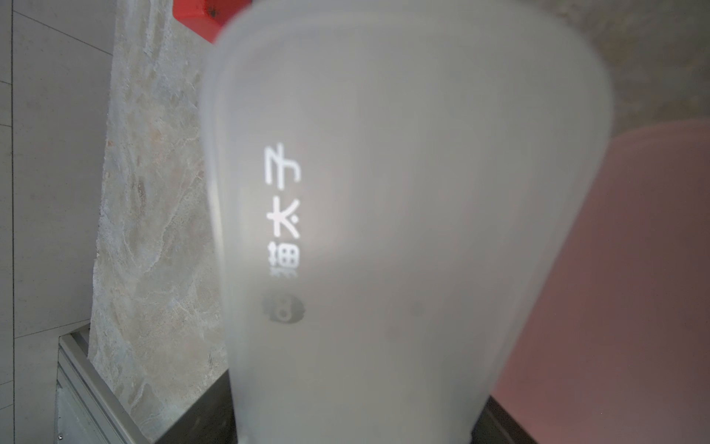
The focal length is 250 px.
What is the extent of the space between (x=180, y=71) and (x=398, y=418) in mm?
243

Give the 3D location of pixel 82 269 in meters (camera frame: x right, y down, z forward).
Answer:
(-0.366, 0.045, 0.347)

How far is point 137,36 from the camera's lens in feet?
0.69

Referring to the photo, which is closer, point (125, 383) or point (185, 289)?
point (185, 289)

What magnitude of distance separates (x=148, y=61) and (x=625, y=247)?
316 millimetres

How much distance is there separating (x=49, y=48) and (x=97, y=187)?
141 millimetres

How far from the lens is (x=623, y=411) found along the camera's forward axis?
88mm

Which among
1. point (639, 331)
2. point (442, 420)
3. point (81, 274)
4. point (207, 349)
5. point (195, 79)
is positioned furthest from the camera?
point (81, 274)

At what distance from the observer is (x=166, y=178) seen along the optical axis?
20.7 cm

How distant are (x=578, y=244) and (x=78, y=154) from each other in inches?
18.45

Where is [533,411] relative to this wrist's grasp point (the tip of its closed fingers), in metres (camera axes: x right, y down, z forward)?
(0.076, 0.016, 0.005)

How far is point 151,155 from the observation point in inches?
8.48

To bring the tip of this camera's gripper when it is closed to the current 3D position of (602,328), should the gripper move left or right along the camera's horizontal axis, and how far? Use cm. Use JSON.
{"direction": "right", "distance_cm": 9.1}

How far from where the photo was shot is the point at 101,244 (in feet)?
0.91

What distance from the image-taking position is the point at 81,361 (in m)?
0.33

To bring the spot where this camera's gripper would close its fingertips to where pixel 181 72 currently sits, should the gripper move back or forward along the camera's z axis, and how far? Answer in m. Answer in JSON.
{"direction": "forward", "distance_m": 0.091}

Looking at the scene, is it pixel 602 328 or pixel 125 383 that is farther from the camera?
pixel 125 383

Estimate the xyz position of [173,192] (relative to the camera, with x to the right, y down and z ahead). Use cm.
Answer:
(-13.9, -3.1, 20.3)

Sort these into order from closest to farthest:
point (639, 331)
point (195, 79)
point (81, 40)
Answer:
point (639, 331), point (195, 79), point (81, 40)

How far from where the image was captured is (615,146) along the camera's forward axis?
0.278ft

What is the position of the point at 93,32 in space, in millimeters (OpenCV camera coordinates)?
(-281, -211, 279)

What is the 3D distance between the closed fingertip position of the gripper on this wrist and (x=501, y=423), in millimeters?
53

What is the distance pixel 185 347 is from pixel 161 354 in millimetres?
45

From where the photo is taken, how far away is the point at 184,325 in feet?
0.69

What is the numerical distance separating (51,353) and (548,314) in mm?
574

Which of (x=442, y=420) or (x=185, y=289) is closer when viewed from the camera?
(x=442, y=420)

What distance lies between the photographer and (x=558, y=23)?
3.42 inches
